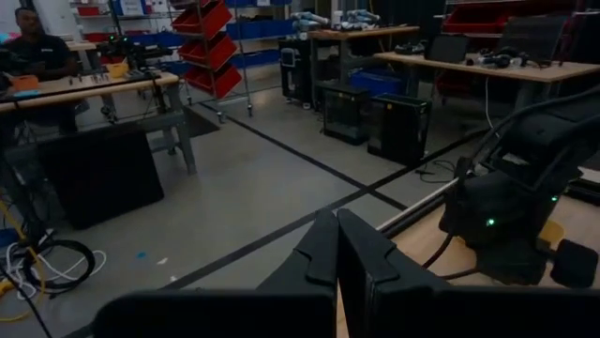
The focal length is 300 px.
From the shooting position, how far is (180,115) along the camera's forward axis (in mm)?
2484

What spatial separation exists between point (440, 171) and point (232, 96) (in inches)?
115.47

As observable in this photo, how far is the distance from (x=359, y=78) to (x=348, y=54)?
0.336 metres

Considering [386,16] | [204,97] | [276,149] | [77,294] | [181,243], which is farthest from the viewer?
[204,97]

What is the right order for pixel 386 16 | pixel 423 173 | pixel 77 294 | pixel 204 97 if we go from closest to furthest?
pixel 77 294 < pixel 423 173 < pixel 386 16 < pixel 204 97

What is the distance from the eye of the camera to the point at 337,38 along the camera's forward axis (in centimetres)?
337.8

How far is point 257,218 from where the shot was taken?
6.747 ft

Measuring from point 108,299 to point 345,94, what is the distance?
8.073 ft

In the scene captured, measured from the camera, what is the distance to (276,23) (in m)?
4.842

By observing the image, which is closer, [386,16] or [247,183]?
[247,183]

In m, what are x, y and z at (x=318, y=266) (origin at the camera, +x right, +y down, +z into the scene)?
(0.004, 0.020, 0.066)

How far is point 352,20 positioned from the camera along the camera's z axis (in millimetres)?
3764

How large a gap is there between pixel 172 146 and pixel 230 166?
559 millimetres

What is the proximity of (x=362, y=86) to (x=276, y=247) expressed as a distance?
7.160 ft

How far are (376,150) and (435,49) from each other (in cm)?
107.9

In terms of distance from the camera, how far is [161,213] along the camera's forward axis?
7.073 feet

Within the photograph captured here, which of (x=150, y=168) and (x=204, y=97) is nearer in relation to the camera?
(x=150, y=168)

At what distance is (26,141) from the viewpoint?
206.3cm

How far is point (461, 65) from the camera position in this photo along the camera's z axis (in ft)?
8.224

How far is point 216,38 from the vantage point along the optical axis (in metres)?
3.491

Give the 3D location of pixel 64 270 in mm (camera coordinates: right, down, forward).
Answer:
(-1311, 546, 1657)

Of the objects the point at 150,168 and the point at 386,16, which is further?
the point at 386,16

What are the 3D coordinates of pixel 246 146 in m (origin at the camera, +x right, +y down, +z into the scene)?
(-0.573, -0.254, 3.120)
